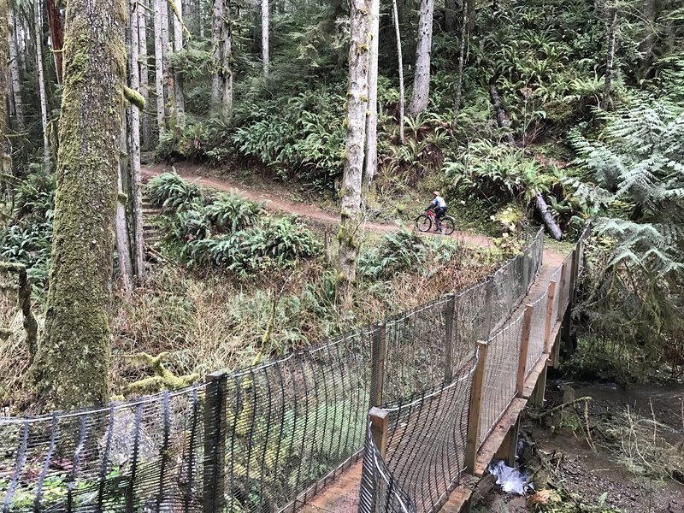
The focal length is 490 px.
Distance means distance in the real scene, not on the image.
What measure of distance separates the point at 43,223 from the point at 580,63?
1958cm

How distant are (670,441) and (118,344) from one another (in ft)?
32.9

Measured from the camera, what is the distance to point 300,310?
35.1ft

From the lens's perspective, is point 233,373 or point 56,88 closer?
point 233,373

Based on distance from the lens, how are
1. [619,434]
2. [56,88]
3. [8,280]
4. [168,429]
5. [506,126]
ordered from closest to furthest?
[168,429] < [619,434] < [8,280] < [506,126] < [56,88]

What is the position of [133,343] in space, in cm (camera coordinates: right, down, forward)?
(-391, 163, 912)

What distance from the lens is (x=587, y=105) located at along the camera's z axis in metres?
16.5

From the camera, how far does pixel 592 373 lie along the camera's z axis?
35.1 ft

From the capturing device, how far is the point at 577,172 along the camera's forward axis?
14773 mm

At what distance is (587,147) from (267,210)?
397 inches

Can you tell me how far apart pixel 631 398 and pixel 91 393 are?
383 inches

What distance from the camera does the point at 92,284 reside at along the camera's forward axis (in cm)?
524

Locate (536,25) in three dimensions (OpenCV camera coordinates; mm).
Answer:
(8444, -10040, 21062)

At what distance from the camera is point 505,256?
11672 millimetres

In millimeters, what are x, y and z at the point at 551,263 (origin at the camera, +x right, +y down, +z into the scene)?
(5198, 180, 12016)

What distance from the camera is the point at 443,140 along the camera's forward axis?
57.3 feet

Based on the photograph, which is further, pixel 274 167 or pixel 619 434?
pixel 274 167

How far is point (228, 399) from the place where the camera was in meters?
3.18

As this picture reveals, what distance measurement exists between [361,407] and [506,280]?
3.88 metres

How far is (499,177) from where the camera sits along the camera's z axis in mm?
14648

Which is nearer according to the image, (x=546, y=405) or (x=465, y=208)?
(x=546, y=405)

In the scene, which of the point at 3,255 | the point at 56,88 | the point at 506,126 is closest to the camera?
the point at 3,255

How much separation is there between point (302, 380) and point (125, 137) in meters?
9.96
